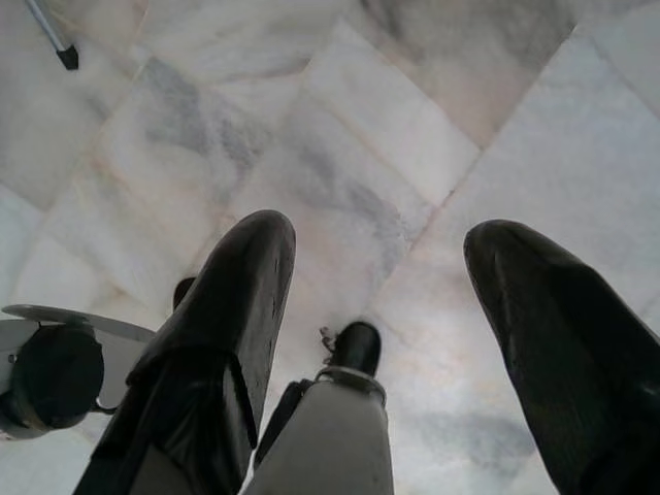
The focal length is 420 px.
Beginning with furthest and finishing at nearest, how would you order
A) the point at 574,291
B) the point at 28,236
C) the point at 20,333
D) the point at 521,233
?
the point at 28,236
the point at 20,333
the point at 521,233
the point at 574,291

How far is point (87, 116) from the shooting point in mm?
717

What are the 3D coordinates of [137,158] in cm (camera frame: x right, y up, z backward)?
(-32.2, 14.5, -70.3)

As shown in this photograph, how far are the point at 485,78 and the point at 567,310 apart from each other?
2.206 feet

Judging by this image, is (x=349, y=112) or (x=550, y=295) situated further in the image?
(x=349, y=112)

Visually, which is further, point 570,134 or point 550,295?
point 570,134

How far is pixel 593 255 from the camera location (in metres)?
0.624

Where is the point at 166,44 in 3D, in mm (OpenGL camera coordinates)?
(-274, 337, -703)

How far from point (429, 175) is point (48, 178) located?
2.115 ft

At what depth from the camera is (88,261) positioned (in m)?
0.707

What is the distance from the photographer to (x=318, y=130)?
670mm

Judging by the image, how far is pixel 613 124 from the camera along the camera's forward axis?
0.626m

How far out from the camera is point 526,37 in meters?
0.642

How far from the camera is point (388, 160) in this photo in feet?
2.154

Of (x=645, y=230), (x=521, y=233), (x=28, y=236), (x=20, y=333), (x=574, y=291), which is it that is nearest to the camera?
(x=574, y=291)

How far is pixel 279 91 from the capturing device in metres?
0.678

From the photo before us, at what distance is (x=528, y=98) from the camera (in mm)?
639

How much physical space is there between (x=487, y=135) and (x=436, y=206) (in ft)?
0.441

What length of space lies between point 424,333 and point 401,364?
59mm

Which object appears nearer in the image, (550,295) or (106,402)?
(550,295)

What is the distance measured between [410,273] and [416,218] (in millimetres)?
86

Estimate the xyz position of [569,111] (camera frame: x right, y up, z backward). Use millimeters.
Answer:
(366, 202, -632)

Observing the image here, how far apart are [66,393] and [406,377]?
467 millimetres
